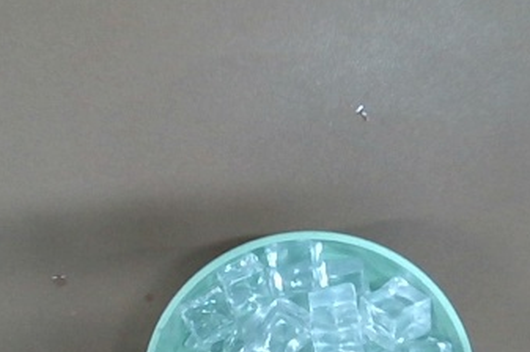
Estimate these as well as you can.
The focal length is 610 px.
[request] Please work out how wide the ice near (398, 310) is. [centimeters]
[reply] Roughly 2.9 cm
